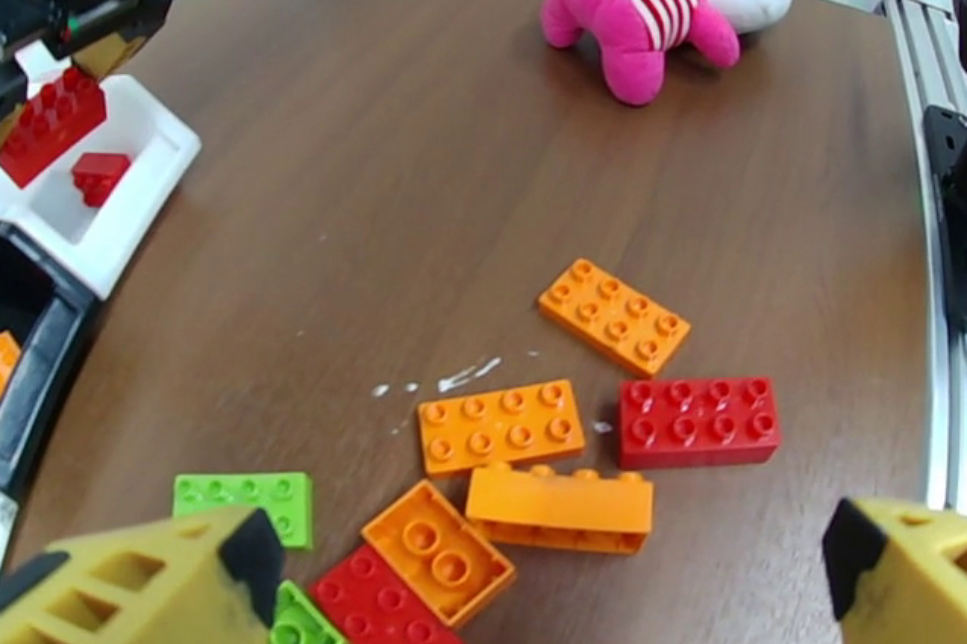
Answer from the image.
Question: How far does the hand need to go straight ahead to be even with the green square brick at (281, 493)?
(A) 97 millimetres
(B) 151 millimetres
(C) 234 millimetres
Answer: A

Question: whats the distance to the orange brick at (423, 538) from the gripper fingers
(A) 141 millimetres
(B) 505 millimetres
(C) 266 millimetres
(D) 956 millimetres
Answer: A

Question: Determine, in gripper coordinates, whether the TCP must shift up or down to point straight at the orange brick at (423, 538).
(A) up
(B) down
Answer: B

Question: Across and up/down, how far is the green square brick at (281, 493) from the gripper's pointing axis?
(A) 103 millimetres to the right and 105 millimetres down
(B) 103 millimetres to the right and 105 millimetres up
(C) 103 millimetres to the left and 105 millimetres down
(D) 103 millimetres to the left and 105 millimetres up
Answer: C

